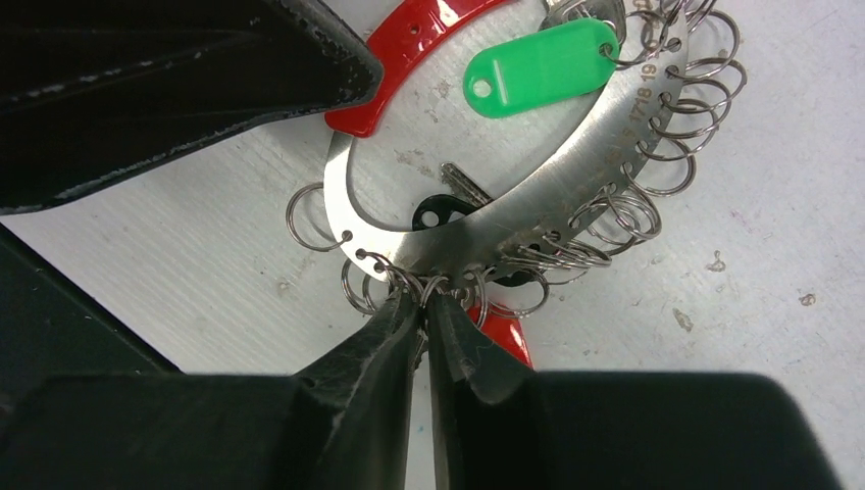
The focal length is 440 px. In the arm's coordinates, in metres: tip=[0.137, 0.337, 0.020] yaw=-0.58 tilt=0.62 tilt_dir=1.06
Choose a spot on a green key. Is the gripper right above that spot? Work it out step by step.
Green key: pixel (548, 66)
Going straight down, the gripper lands at: (421, 291)
Error right in the picture ≈ 0.039 m
Error up in the picture ≈ 0.075 m
Picture right, in the arm's axes = (cos(yaw), sin(yaw)) = (cos(-0.58), sin(-0.58)) = (0.836, -0.548)
Picture up, in the arm's axes = (-sin(yaw), cos(yaw)) = (0.548, 0.836)
Move = error right × picture right + error up × picture up = 0.039 × (0.836, -0.548) + 0.075 × (0.548, 0.836) = (0.074, 0.041) m
Goal = tip + move = (0.137, 0.337) + (0.074, 0.041) = (0.211, 0.378) m
Distance to move = √(0.074² + 0.041²) = 0.085 m
Lined up (within 0.02 m)? 0.085 ≥ 0.02, so no
